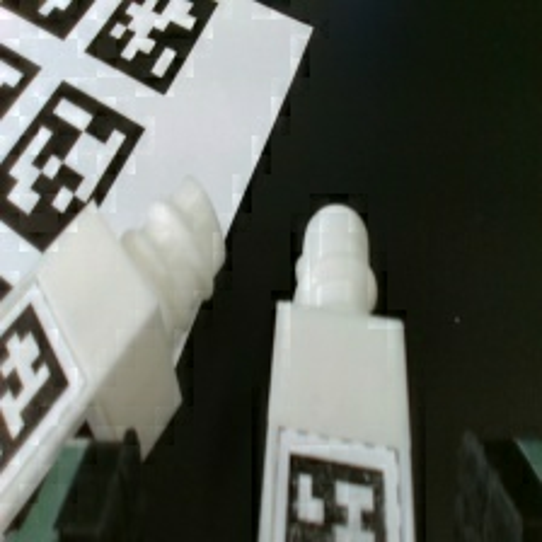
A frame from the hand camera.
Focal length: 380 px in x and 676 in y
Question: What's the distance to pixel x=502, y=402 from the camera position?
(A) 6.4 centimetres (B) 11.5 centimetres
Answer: (B)

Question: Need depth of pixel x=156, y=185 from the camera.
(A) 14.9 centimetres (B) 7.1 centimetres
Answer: (A)

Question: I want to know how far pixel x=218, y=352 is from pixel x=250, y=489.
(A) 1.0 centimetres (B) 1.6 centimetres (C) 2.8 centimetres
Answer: (C)

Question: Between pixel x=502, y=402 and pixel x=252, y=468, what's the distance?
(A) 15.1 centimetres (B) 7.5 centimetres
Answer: (B)

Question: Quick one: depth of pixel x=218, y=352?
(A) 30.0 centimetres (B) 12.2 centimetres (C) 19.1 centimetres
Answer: (B)

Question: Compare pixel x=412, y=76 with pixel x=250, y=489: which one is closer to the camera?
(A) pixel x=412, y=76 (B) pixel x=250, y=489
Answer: (B)

